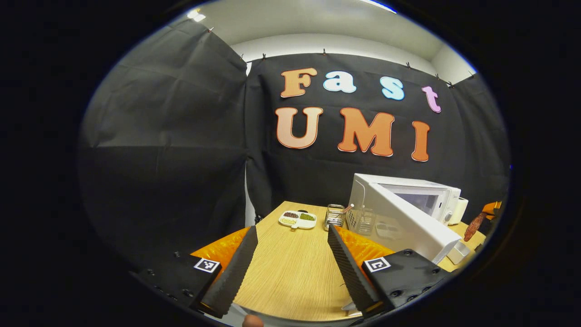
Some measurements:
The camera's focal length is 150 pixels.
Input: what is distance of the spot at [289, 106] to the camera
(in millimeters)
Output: About 964 mm.
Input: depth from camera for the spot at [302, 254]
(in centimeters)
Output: 34.7 cm, roughly.
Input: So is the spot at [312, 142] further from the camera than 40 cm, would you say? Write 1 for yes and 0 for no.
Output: 1
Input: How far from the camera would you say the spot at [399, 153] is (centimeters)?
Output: Depth: 75.2 cm.
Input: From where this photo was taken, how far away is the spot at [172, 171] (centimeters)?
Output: Close to 50.0 cm.
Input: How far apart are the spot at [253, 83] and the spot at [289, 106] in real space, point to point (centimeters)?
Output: It's about 48.0 cm.
